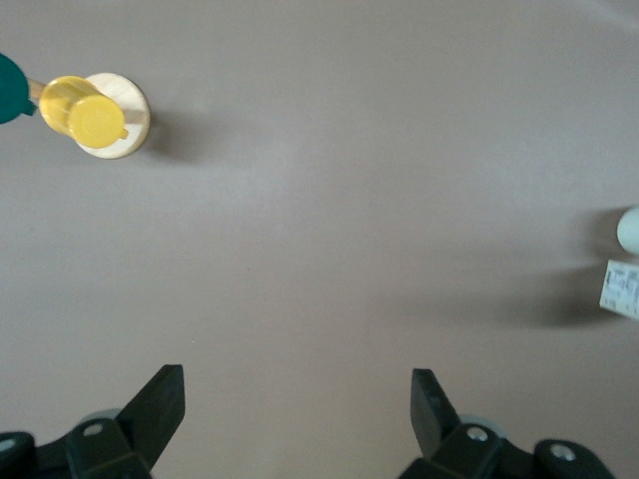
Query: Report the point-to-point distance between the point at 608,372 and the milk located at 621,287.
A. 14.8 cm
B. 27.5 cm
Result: A
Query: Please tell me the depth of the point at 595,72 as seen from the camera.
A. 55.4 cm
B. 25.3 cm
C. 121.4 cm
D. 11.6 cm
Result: A
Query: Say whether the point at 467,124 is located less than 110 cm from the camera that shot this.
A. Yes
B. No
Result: A
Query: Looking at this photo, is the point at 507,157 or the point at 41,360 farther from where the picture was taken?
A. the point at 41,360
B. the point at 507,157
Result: A
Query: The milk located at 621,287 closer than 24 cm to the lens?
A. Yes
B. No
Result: B
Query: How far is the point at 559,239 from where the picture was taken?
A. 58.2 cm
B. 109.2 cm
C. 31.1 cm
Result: A
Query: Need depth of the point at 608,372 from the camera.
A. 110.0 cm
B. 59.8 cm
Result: B
